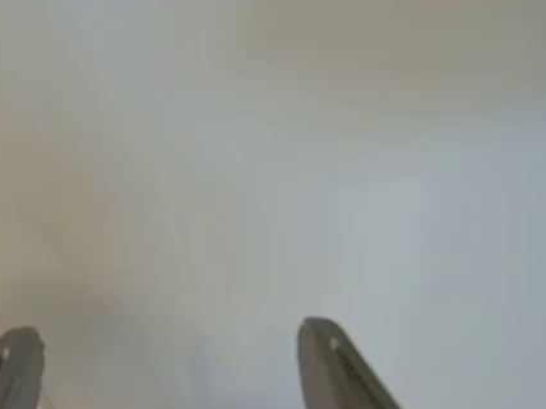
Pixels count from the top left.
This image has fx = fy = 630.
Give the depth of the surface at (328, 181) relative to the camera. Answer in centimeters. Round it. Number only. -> 23
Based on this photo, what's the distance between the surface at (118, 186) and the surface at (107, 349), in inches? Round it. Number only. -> 4
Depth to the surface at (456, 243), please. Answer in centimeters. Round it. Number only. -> 25
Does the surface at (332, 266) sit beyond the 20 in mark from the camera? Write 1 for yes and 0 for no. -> 0
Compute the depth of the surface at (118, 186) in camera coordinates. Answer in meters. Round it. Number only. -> 0.24
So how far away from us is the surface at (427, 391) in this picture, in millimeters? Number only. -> 319
